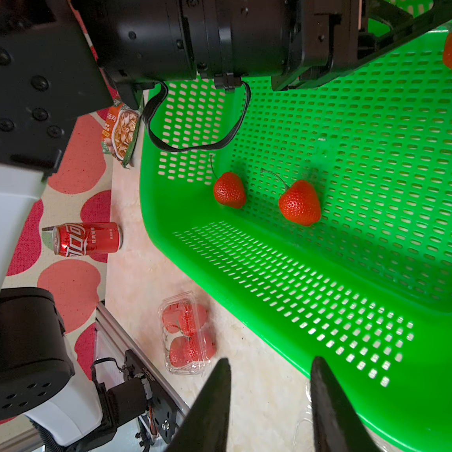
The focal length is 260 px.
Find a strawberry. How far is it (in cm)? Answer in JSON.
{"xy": [227, 188], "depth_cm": 31.6}
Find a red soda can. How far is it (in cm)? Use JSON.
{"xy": [75, 238], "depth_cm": 52.9}
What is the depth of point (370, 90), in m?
0.234
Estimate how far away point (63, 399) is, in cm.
30.2
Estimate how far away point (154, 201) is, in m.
0.313
